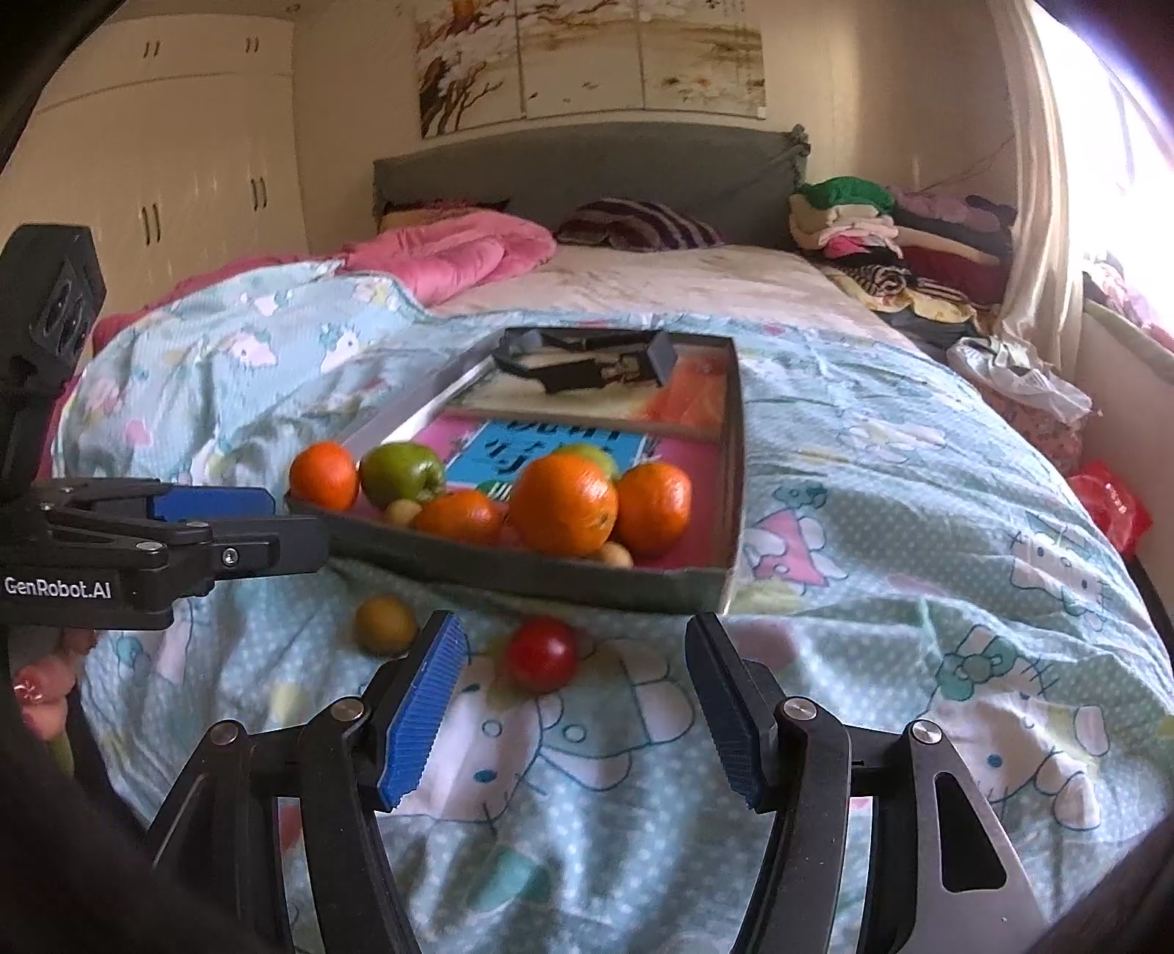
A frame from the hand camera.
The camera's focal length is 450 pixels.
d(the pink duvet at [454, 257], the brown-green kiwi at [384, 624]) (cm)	89
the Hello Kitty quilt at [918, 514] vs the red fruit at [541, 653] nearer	red fruit
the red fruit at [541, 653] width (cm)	3
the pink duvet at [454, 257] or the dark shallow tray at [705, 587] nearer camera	dark shallow tray
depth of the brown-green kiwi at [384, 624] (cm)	17
